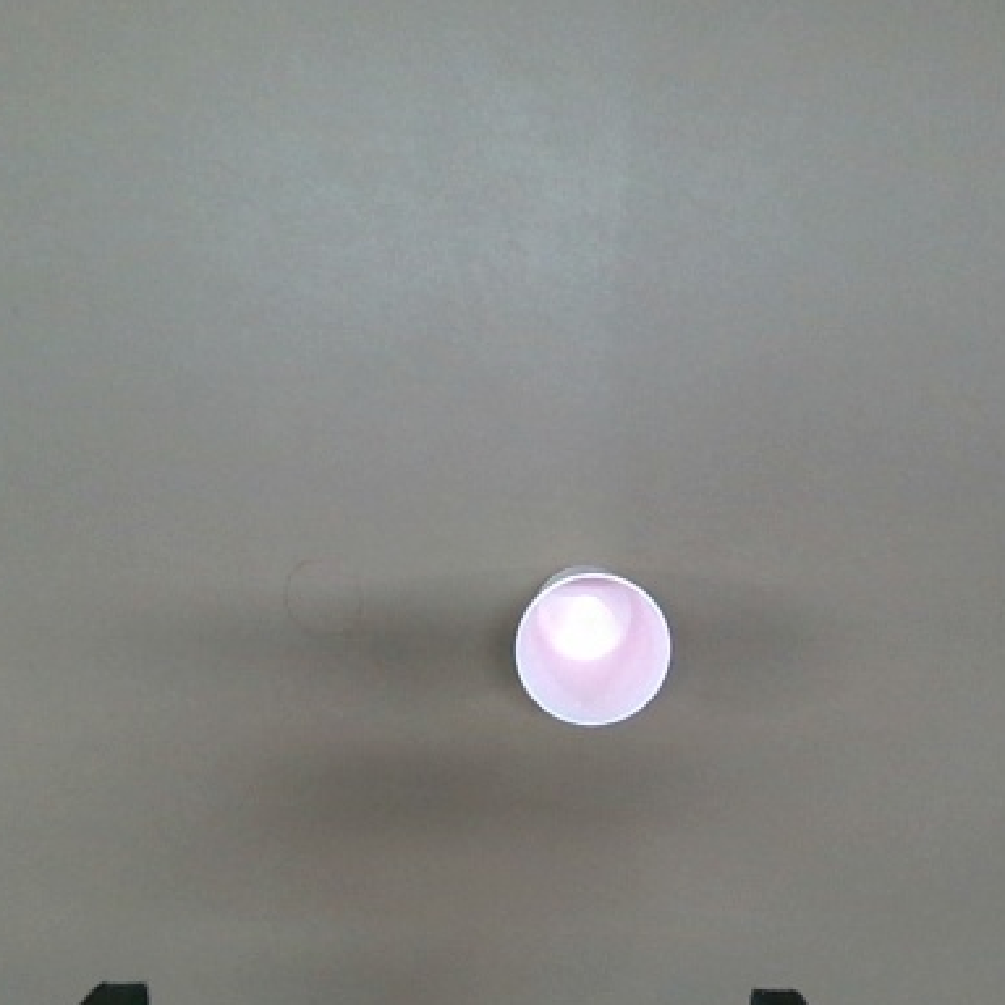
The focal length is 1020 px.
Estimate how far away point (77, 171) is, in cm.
51.1
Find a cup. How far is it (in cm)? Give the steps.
Position in the image: (592, 645)
Edge pixels: (514, 649), (671, 649)
Apparent size = 671 - 514 = 157 px
True size ≈ 8.1 cm
Distance from the camera = focal length · true size / apparent size = 1020 · 8.1 / 157 = 52.6 cm
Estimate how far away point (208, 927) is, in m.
0.615
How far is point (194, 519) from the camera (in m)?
0.555
